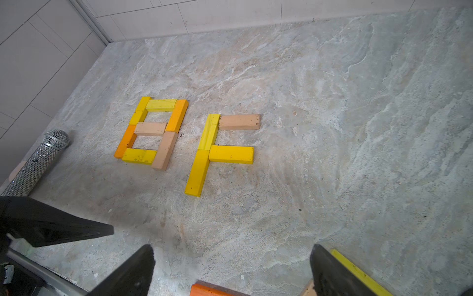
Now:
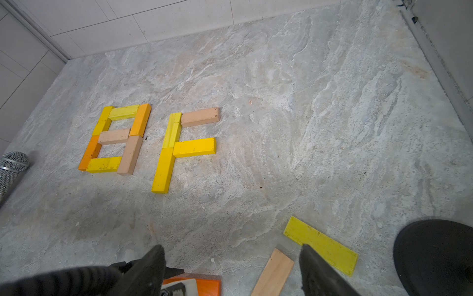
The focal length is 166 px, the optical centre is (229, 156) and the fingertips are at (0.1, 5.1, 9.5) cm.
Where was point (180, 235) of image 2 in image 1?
[210, 243]
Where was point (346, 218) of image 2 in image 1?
[397, 264]
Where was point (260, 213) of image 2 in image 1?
[297, 238]
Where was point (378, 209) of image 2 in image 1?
[437, 262]
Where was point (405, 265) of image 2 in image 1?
out of view
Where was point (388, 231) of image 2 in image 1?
[448, 290]
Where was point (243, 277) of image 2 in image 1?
out of view
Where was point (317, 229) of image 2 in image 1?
[362, 270]
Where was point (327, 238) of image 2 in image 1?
[374, 282]
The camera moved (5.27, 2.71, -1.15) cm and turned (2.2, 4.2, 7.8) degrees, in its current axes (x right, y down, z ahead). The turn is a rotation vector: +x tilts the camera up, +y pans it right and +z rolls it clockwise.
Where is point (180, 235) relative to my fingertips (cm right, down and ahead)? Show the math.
Same point in image 1: (210, 243)
Lens distortion: small
With the camera's turn undone = (210, 243) rotated by (-2.2, -4.2, -7.8) degrees = (210, 255)
Disparity in x = 210 − 180 = 30 px
Pixels from centre = 210 − 229 = -19 px
Depth = (focal length × move right − pixels from centre × move ahead) ÷ disparity = (166 × 5.27 − (-19) × (-1.15)) ÷ 30 = (874.82 − 21.85) ÷ 30 = 852.97 ÷ 30 = 28.4 cm
Right of the camera ≈ -8.4 cm
Down from the camera ≈ 12.4 cm
Offset = (right, down, depth) − fingertips = (-8.4, 12.4, 28.4) − (0.1, 5.1, 9.5) = (-8.5, 7.3, 18.9) cm
Would closing now pinch that exact spot? no
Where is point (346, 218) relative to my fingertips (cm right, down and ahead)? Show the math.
Same point in image 1: (397, 264)
Lens distortion: small
With the camera's turn undone = (397, 264) rotated by (-2.2, -4.2, -7.8) degrees = (390, 243)
Disparity in x = 390 − 346 = 44 px
Pixels from centre = 390 − 229 = 161 px
Depth = (focal length × move right − pixels from centre × move ahead) ÷ disparity = (166 × 5.27 − 161 × (-1.15)) ÷ 44 = (874.82 − (-185.15)) ÷ 44 = 1059.97 ÷ 44 = 24.1 cm
Right of the camera ≈ 17.1 cm
Down from the camera ≈ 8.3 cm
Offset = (right, down, depth) − fingertips = (17.1, 8.3, 24.1) − (0.1, 5.1, 9.5) = (17.0, 3.2, 14.6) cm
Would closing now pinch that exact spot? no
